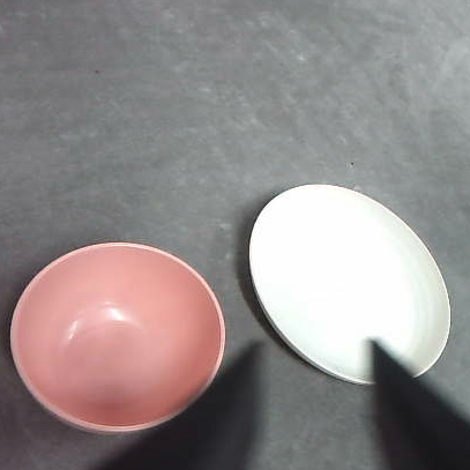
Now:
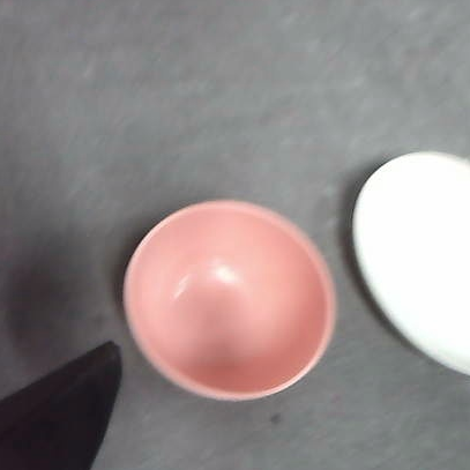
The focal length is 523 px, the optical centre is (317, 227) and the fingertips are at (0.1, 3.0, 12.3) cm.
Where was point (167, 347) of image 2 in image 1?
[58, 391]
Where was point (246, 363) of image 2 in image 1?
[143, 396]
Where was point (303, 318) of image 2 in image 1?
[199, 347]
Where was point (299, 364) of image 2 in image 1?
[195, 389]
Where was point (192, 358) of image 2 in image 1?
[85, 399]
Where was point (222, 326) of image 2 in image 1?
[116, 364]
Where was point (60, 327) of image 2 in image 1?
out of view
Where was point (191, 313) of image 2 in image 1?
[83, 355]
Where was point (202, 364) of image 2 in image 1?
[96, 403]
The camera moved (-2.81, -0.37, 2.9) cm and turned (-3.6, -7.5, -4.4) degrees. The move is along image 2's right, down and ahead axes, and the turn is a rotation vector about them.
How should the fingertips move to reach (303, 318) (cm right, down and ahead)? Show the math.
Same point in image 1: (199, 347)
Lens distortion: small
With the camera's turn undone = (199, 347) rotated by (3.6, 7.5, 4.4) degrees = (263, 304)
Shift in x = 263 - 303 = -40 px
Pixels from centre = 263 - 317 = -54 px
Depth = (focal length * move right - pixels from centre * move ahead) / shift = (523 * (-2.81) - (-54) * 2.9) / (-40) = (-1469.63 - (-156.6)) / (-40) = -1313.03 / (-40) = 32.8 cm
Right of the camera = (x - centre x) * depth / focal length = (303 - 317) * 32.8 / 523 = -0.9 cm
Down from the camera = (y - centre y) * depth / focal length = (318 - 227) * 32.8 / 523 = 5.7 cm
Offset = (right, down, depth) - fingertips = (-0.9, 5.7, 32.8) - (0.1, 3.0, 12.3) = (-1.0, 2.7, 20.5) cm
Between the fingers? no
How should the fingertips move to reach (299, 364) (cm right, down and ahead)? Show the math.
Same point in image 1: (195, 389)
Lens distortion: small
With the camera's turn undone = (195, 389) rotated by (3.6, 7.5, 4.4) degrees = (257, 344)
Shift in x = 257 - 299 = -42 px
Pixels from centre = 257 - 317 = -60 px
Depth = (focal length * move right - pixels from centre * move ahead) / shift = (523 * (-2.81) - (-60) * 2.9) / (-42) = (-1469.63 - (-174)) / (-42) = -1295.63 / (-42) = 30.8 cm
Right of the camera = (x - centre x) * depth / focal length = (299 - 317) * 30.8 / 523 = -1.1 cm
Down from the camera = (y - centre y) * depth / focal length = (364 - 227) * 30.8 / 523 = 8.1 cm
Offset = (right, down, depth) - fingertips = (-1.1, 8.1, 30.8) - (0.1, 3.0, 12.3) = (-1.2, 5.1, 18.5) cm
Between the fingers? no
